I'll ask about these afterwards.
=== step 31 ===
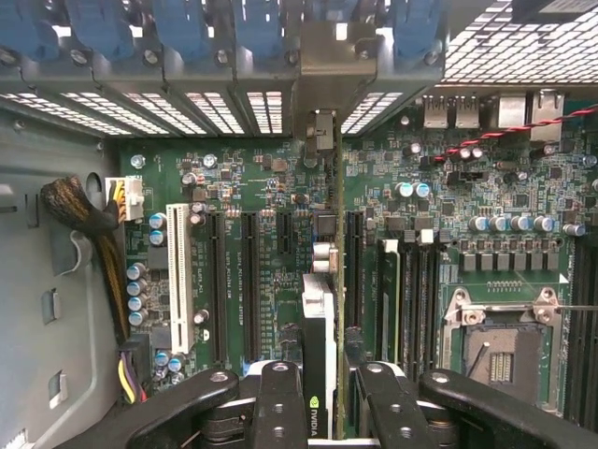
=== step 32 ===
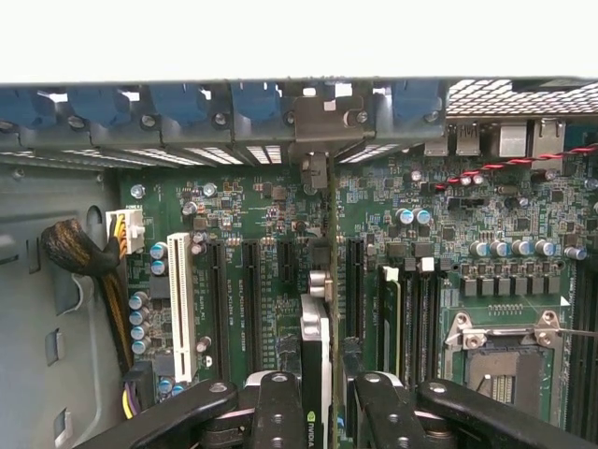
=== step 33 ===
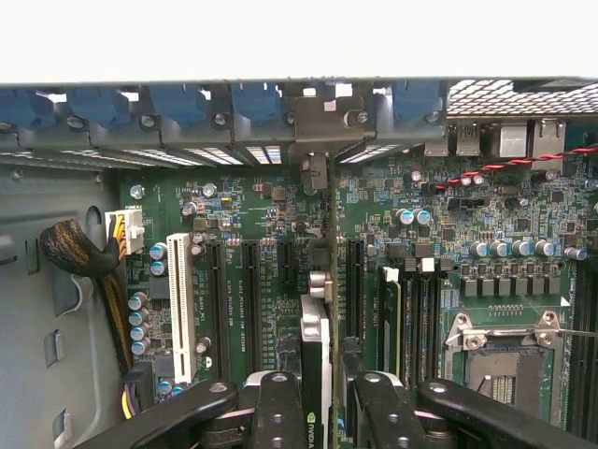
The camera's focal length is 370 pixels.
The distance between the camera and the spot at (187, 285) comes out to 212 millimetres.
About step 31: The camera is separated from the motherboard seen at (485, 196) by 222 millimetres.
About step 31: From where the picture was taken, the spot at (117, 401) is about 215 millimetres away.
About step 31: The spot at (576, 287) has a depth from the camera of 226 millimetres.
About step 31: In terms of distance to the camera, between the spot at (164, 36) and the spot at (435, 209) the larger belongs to the spot at (435, 209).
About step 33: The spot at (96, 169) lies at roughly 190 millimetres from the camera.
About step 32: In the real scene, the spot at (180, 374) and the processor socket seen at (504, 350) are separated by 199 millimetres, point to point.
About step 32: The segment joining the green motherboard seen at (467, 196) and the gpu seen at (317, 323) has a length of 125 millimetres.
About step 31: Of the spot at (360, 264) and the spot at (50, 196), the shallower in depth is the spot at (50, 196).
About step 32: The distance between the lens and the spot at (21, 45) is 63 millimetres.
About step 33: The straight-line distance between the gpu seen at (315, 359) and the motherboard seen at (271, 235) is 87 millimetres.
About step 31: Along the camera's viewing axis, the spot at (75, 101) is 127 millimetres out.
